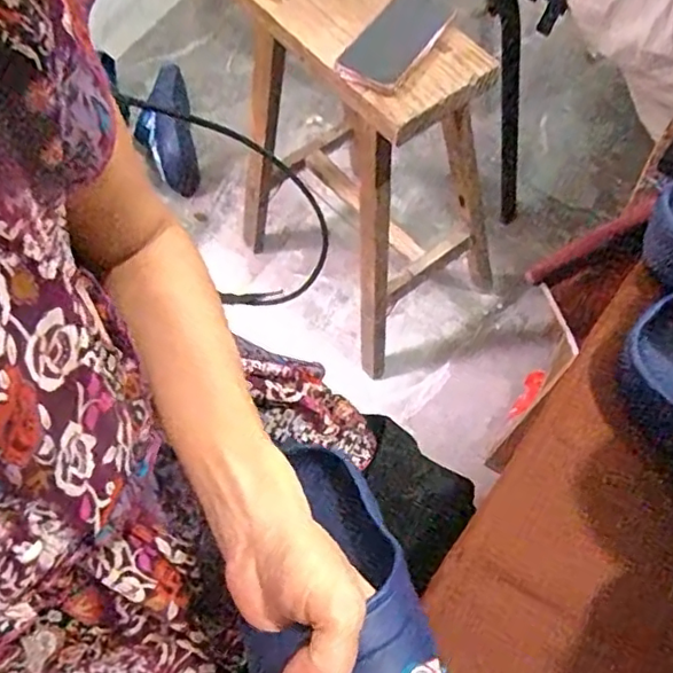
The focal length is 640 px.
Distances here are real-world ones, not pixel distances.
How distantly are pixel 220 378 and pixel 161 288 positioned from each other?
0.068 meters

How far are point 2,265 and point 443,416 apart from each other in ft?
3.269

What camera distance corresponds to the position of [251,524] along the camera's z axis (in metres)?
0.303

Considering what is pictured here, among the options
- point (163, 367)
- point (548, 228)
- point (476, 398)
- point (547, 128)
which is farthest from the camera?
point (547, 128)

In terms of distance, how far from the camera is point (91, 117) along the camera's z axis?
305 millimetres

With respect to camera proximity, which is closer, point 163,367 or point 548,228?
point 163,367

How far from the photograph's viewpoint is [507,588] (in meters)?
0.370

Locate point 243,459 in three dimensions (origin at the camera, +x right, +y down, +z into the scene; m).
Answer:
(-0.048, 0.065, 0.329)

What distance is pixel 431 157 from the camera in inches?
58.93

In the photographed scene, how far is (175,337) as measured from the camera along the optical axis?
0.379 metres

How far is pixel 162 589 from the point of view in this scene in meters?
0.388

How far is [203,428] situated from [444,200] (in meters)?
1.143

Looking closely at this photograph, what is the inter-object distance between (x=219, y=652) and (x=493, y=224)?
1.094 meters

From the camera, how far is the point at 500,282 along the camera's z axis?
4.188ft

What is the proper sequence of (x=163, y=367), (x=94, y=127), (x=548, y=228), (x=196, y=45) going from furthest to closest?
1. (x=196, y=45)
2. (x=548, y=228)
3. (x=163, y=367)
4. (x=94, y=127)

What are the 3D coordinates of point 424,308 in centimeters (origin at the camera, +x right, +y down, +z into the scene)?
(16.9, -4.7, 123.4)

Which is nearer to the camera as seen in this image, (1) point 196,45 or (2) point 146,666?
(2) point 146,666

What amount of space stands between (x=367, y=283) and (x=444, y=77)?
1.053ft

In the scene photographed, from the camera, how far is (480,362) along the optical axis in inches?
46.62

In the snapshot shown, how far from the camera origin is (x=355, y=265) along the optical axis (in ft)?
4.100

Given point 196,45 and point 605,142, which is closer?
point 605,142

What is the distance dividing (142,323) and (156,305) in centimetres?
1.4

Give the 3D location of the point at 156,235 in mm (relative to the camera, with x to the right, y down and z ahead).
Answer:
(-108, -58, 400)
